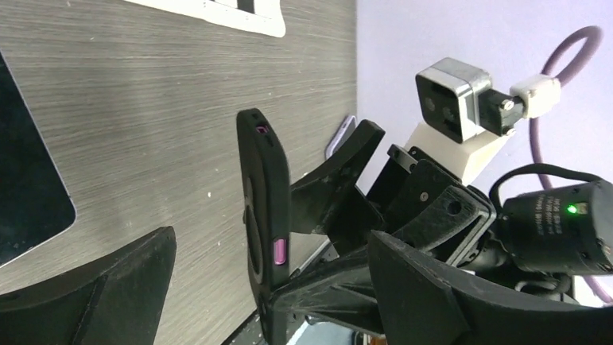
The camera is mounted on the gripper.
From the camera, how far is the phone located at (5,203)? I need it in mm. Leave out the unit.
209
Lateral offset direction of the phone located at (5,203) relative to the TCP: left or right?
left
